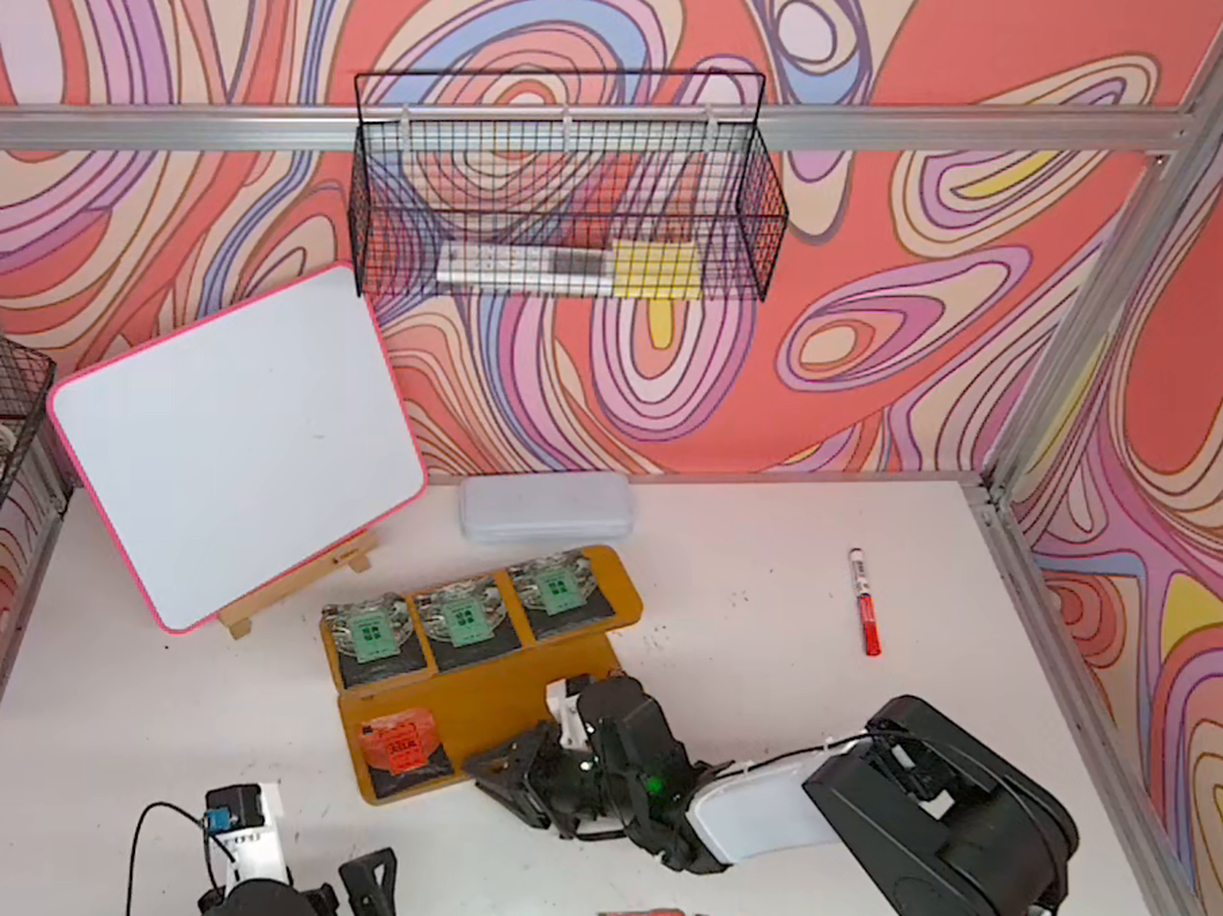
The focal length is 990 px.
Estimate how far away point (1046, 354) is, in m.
1.135
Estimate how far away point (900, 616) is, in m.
1.095
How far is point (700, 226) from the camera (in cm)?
101.7
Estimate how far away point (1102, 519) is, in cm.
107.5
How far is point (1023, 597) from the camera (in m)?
1.138
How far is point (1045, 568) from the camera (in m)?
1.192
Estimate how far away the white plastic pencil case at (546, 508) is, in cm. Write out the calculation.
Real size ~ 21.1 cm
Opposite edges: (458, 508), (634, 508)
Apparent size = 634 - 458 = 176 px
Distance = focal length * real size / apparent size = 990 * 21.1 / 176 = 118.7 cm
